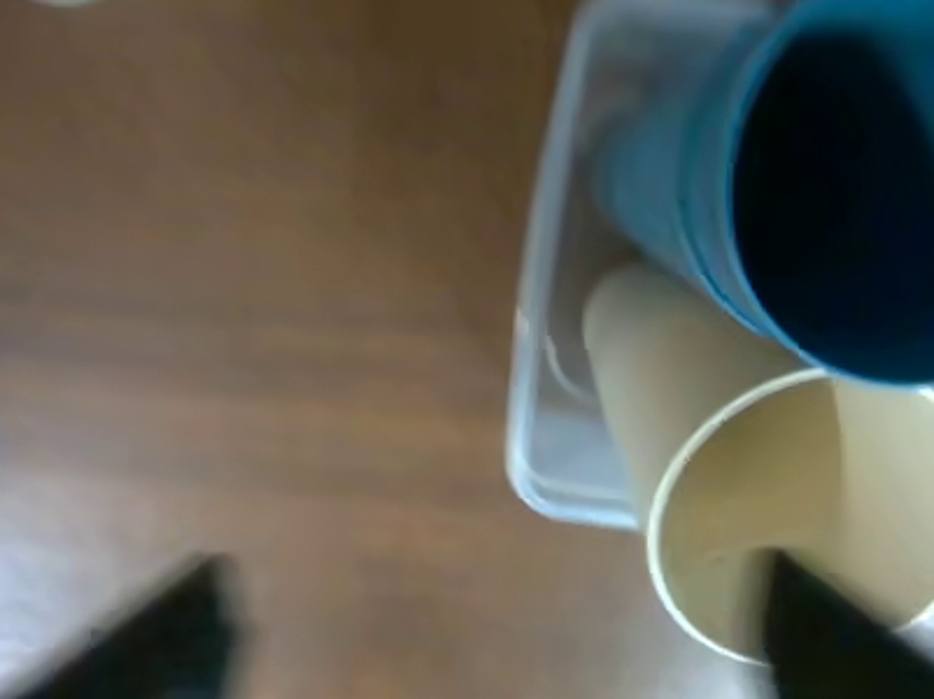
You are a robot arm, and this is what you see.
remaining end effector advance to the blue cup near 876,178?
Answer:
15 centimeters
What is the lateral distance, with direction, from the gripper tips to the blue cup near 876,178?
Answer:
Right by 11 centimeters
